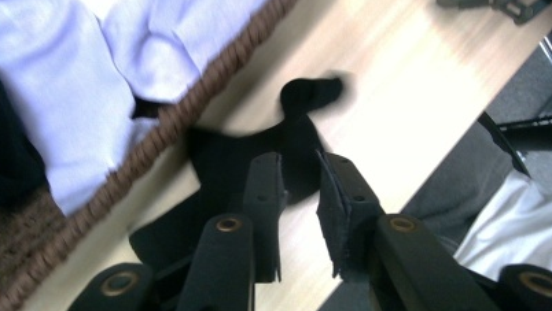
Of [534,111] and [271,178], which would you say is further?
[534,111]

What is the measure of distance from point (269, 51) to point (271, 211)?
18.5 centimetres

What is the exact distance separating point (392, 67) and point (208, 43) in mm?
173

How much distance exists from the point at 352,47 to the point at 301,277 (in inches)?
8.35

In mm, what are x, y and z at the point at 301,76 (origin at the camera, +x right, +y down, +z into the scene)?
(21, -65, 247)

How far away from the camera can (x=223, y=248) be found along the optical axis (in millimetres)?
63

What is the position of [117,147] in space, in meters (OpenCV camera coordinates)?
(-0.099, -0.005, 0.184)

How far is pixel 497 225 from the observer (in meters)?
0.405

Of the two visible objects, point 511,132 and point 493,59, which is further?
point 511,132

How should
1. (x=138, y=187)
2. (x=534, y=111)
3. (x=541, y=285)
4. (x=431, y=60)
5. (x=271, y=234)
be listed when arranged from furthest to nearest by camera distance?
(x=534, y=111), (x=431, y=60), (x=138, y=187), (x=271, y=234), (x=541, y=285)

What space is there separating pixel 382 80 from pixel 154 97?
0.193 m

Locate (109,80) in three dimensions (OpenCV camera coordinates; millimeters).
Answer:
(-105, -48, 186)

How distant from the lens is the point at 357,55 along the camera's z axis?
25.8 cm

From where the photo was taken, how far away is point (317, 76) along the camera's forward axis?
0.251 metres

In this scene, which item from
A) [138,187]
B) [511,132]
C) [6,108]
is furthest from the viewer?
[511,132]

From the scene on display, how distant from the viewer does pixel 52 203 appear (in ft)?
0.664

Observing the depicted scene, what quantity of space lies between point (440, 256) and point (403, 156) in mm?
244

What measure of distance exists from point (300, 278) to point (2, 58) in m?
0.278

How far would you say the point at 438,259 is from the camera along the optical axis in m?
0.059

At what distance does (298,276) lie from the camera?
277 mm

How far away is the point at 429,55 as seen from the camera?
0.277m

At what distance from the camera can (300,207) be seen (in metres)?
0.265

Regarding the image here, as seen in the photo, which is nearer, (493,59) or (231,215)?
(231,215)
